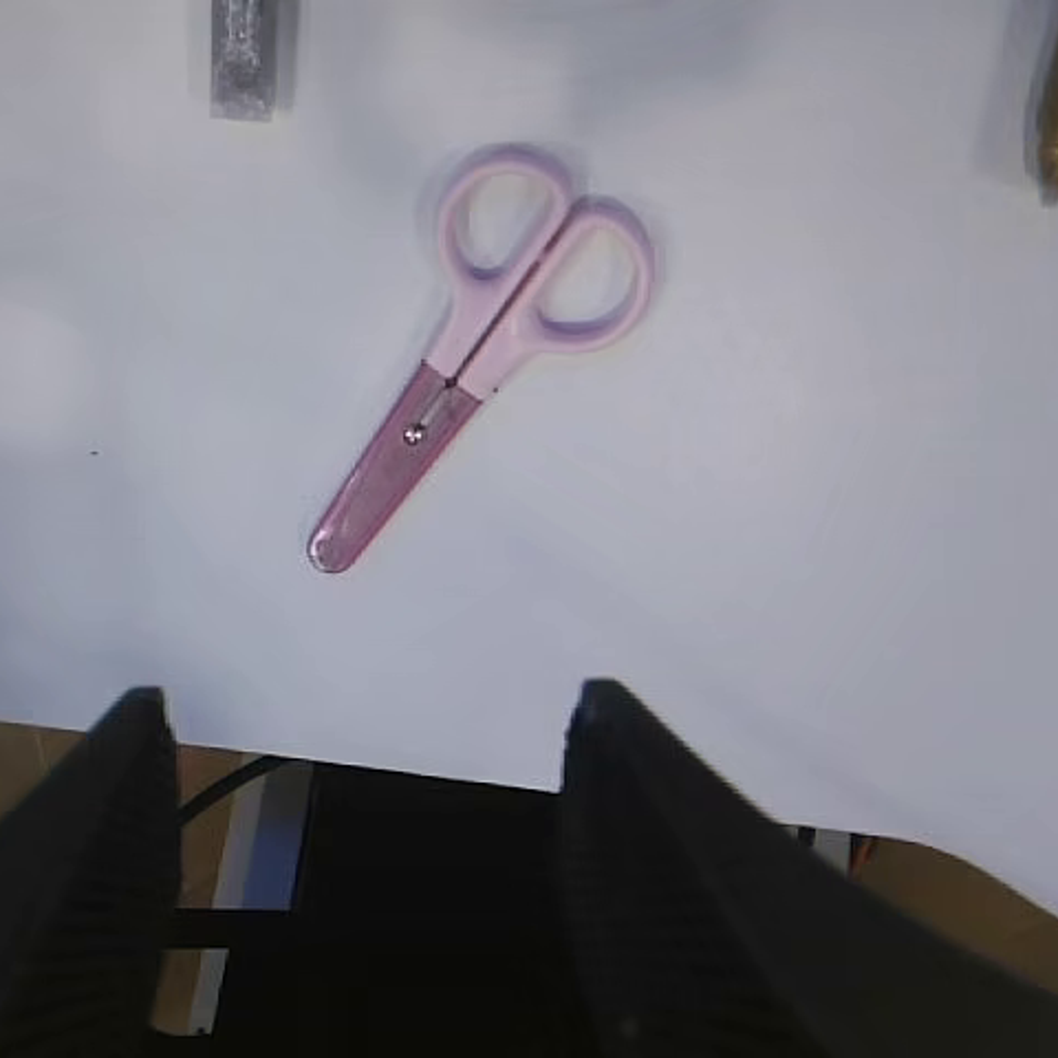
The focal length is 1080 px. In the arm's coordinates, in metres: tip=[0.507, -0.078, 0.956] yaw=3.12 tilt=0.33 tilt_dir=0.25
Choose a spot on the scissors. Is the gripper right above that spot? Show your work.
Scissors: pixel (483, 344)
Going straight down, the gripper lands at: (558, 281)
Gap right in the image ≈ -0.016 m
Gap up in the image ≈ -0.016 m
Image right, in the arm's axes = (cos(yaw), sin(yaw)) = (cos(3.12), sin(3.12)) = (-1.000, 0.022)
Image up, in the arm's axes = (-sin(yaw), cos(yaw)) = (-0.022, -1.000)
Move = gap right × image right + gap up × image up = -0.016 × (-1.000, 0.022) + (-0.016) × (-0.022, -1.000) = (0.016, 0.016) m
Target = tip + move = (0.507, -0.078) + (0.016, 0.016) = (0.523, -0.062) m
Length of the move = √(0.016² + 0.016²) = 0.023 m
Lined up (within 0.02 m)? 0.023 ≥ 0.02, so no
